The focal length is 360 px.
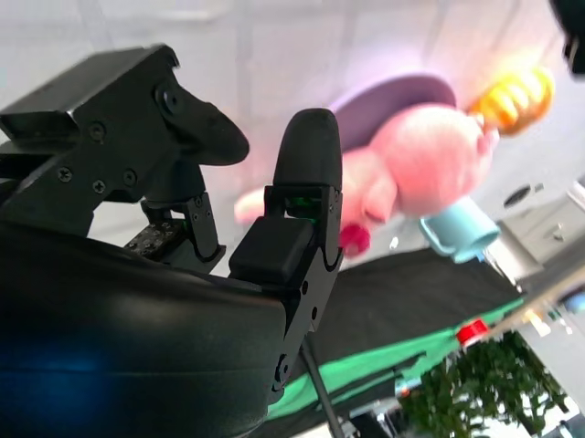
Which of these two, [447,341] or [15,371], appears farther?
[447,341]

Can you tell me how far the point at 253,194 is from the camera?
37.1 cm

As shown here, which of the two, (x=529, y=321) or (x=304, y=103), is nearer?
(x=304, y=103)

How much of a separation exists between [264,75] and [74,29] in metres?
0.126

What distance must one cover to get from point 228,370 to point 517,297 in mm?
1285

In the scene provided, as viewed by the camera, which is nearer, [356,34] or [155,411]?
[155,411]

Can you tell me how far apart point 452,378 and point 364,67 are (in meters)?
4.063

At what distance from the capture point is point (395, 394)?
4.386ft

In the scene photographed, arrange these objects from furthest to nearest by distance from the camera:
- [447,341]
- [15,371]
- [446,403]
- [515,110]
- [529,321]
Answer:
1. [446,403]
2. [529,321]
3. [447,341]
4. [515,110]
5. [15,371]

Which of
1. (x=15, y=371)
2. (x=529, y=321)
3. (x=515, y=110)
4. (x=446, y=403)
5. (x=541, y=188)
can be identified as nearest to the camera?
(x=15, y=371)

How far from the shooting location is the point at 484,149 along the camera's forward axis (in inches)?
12.22

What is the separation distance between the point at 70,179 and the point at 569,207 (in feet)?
7.102

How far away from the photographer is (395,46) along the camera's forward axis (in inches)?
11.97

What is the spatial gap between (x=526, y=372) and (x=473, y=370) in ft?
1.654

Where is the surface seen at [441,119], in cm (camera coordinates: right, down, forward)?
(12.7, -8.9, 31.1)

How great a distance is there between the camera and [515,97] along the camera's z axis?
0.380 m

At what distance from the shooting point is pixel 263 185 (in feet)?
1.233

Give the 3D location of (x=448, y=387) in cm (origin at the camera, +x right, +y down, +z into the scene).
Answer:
(154.3, 167.3, 359.7)

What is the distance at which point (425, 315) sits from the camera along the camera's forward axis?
38.34 inches

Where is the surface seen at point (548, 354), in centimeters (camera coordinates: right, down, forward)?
(158.6, 83.3, 222.5)

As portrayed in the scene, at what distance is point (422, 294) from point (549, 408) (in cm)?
380.2

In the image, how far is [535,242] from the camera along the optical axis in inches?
76.43

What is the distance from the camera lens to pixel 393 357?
958 mm
